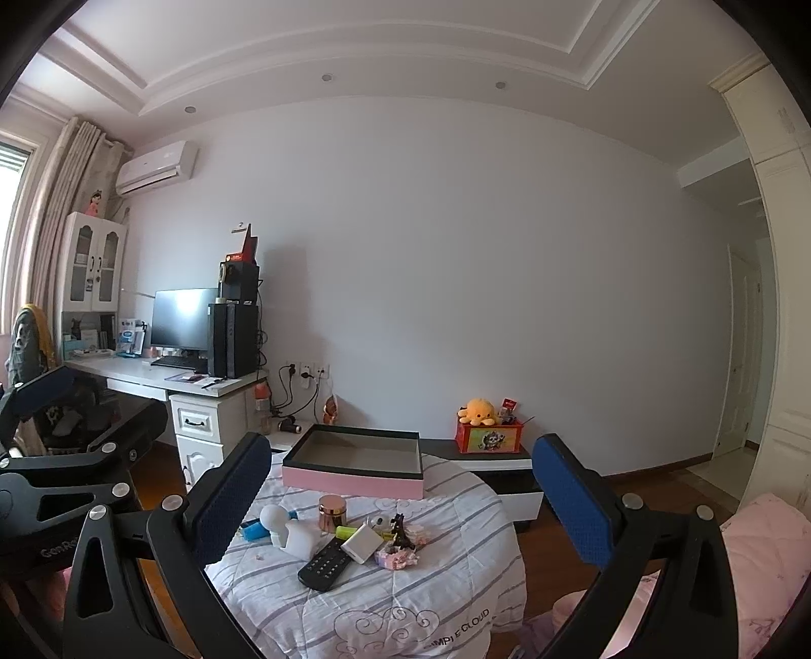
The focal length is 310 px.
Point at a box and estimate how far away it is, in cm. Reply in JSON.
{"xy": [333, 459], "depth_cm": 70.5}
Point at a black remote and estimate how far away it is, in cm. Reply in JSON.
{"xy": [330, 561], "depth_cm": 34.6}
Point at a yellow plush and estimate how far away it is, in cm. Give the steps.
Location: (480, 412)
Endpoints: (457, 412), (495, 411)
Span in pixels = sqrt((495 - 457)^2 + (412 - 411)^2) = 38 px
Physical span: about 19.7 cm
Distance from the camera = focal length * physical span / span in pixels = 310 * 19.7 / 38 = 160.7 cm
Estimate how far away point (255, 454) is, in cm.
9.2
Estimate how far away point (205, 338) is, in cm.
153.1
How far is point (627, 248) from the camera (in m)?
1.642
